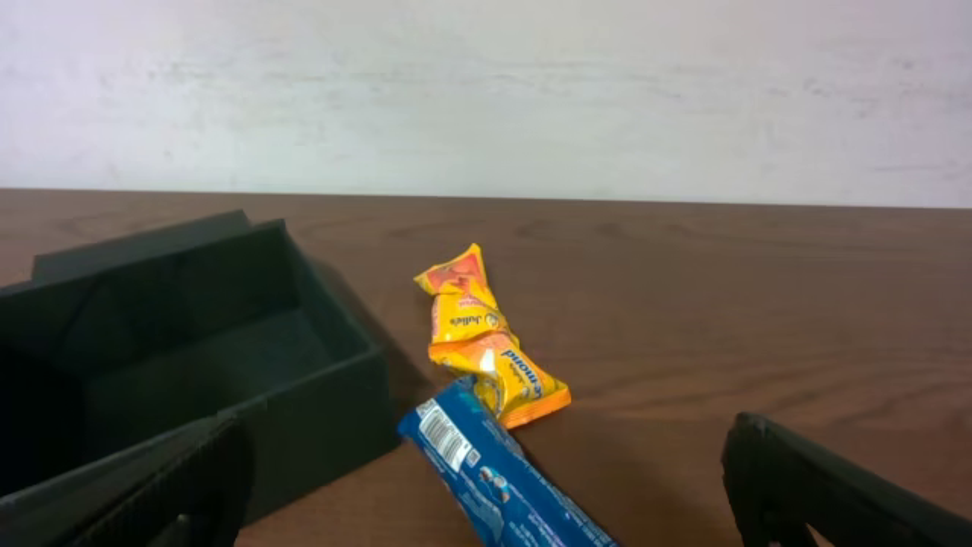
If the gripper ignored the item closer to the image's top edge, which of the blue packet at (521, 514) or the yellow-orange packet at (474, 348) would it pick?
the blue packet
A horizontal line sweeps down the photo from the top edge. Which of the blue packet at (521, 514) or the yellow-orange packet at (474, 348) does it touch first?
the yellow-orange packet
